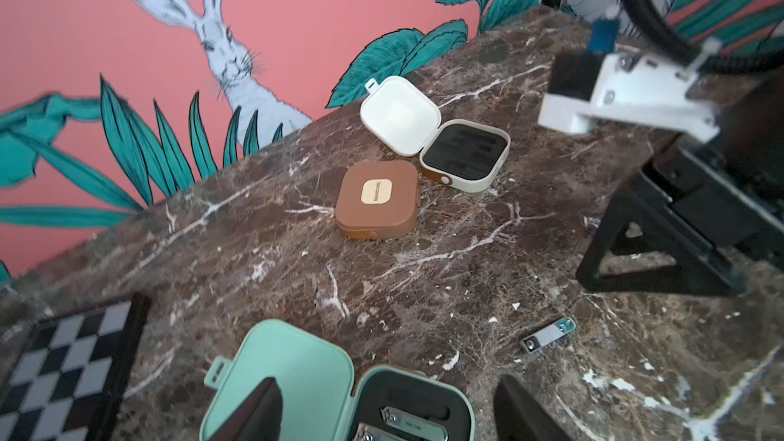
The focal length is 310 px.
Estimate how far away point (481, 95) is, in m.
0.533
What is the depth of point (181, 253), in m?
0.459
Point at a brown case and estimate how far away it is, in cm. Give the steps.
Location: (379, 199)
Endpoints: (337, 201), (419, 198)
Size in the image = sqrt((419 - 337)**2 + (201 - 198)**2) = 82 px
True size ~ 11.0 cm
Depth = focal length * true size / size in the image = 310 * 11.0 / 82 = 41.6 cm
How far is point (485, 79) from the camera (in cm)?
55.4
